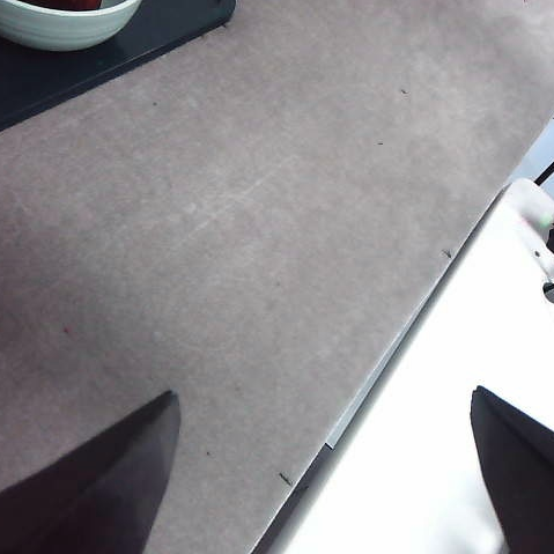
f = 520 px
remaining fingertip advance to the dark tray seen at (2, 82): 22cm
side offset from the jaws to the dark tray seen at (2, 82): 19cm left
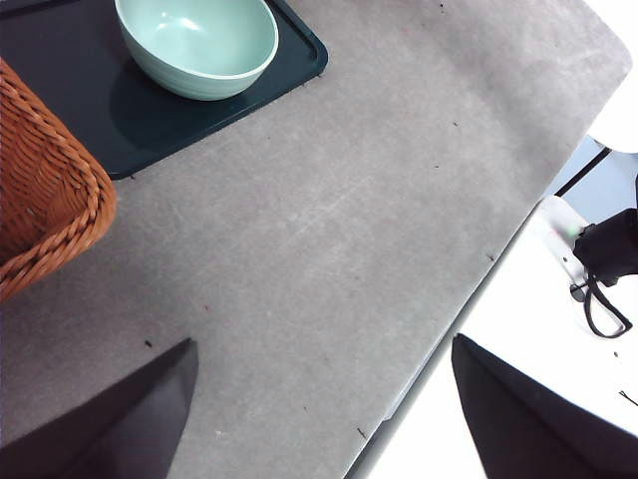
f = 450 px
remaining fingertip advance to the basket seen at (58, 199): 15cm
side offset from the jaws to the bowl seen at (204, 49): 11cm left
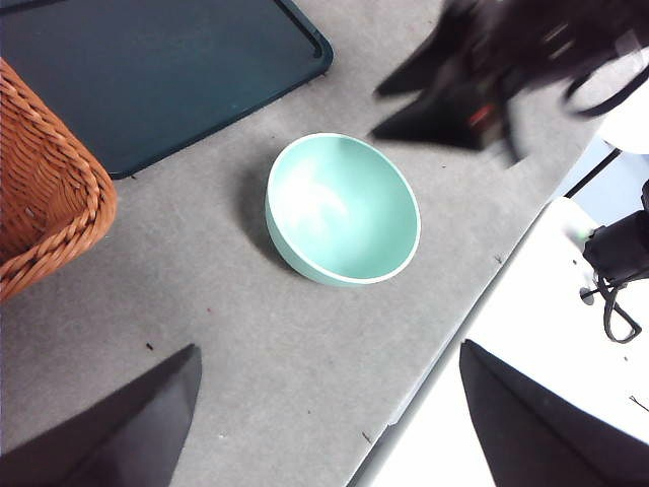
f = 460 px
remaining fingertip advance to the basket seen at (57, 193): 15cm
side offset from the jaws to the basket seen at (57, 193): 16cm left
